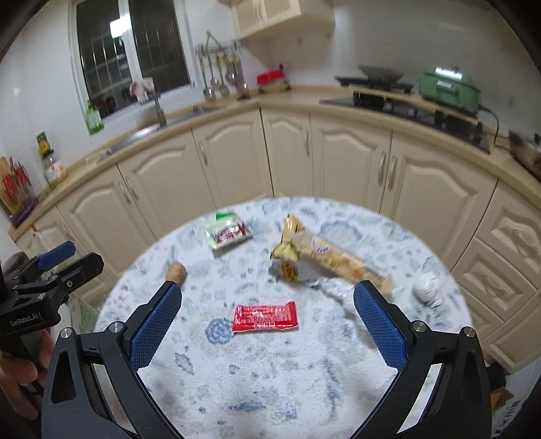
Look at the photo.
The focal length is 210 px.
From where the camera stands, is the red wrapper @ (264, 317) or the spot at (318, 55) closer?
=> The red wrapper @ (264, 317).
The yellow snack bag @ (325, 258) is how far from the camera in cm?
=> 24.8 cm.
I'd like to know the distance between the yellow snack bag @ (325, 258) and the red wrapper @ (264, 317). [cm]
=> 10.3 cm.
What is the depth value of the spot at (338, 303) in cm?
=> 23.3 cm.
